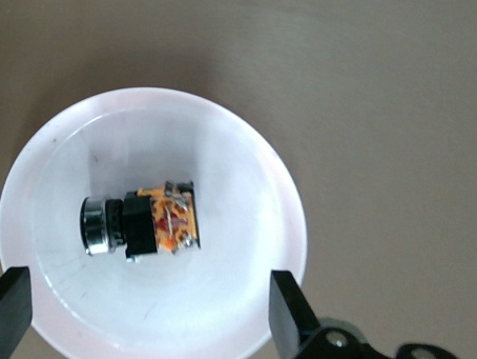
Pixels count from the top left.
Q: Using the switch at (x=153, y=223) as the anchor, which vertical direction in the image is the plate at (x=158, y=135)? Answer up or down.
A: up
Q: Should the switch at (x=153, y=223) be moved right or left so that it lands in the horizontal middle of the photo?
A: right
